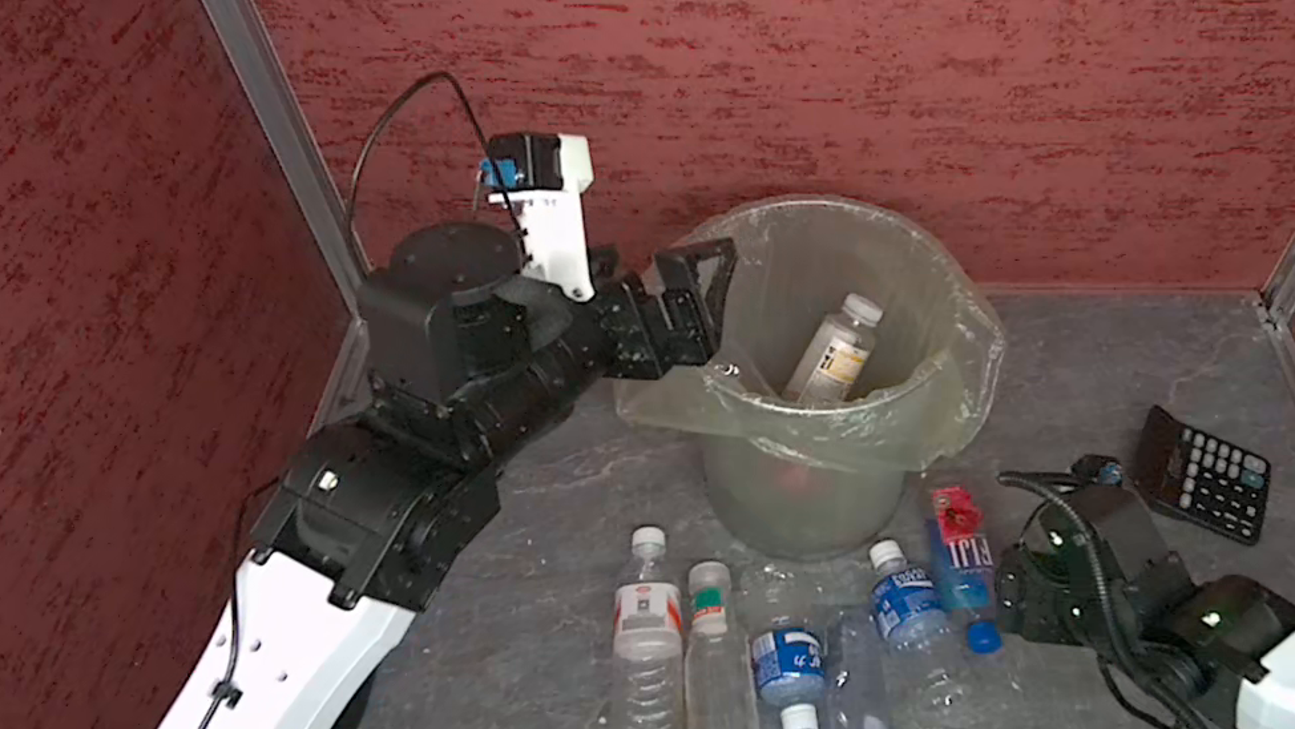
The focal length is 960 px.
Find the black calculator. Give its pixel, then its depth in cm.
(1179, 471), 104.1 cm
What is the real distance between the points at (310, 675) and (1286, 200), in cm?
115.2
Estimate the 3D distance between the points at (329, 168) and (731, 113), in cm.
48.8
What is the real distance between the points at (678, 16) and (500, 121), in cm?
23.9
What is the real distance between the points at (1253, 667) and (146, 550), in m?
0.90
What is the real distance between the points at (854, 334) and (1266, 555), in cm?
49.3
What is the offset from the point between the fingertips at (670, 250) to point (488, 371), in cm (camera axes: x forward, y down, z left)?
-17.4, 8.1, 6.6
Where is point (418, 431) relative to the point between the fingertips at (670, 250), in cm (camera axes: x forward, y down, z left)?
-16.6, 10.9, 10.2
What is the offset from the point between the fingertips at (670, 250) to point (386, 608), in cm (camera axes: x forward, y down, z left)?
-19.8, 18.6, 10.4
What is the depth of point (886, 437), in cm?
78.2
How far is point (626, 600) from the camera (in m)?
0.91
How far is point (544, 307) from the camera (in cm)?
52.7
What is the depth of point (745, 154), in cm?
109.9
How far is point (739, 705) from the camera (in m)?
0.87
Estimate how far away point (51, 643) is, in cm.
74.8
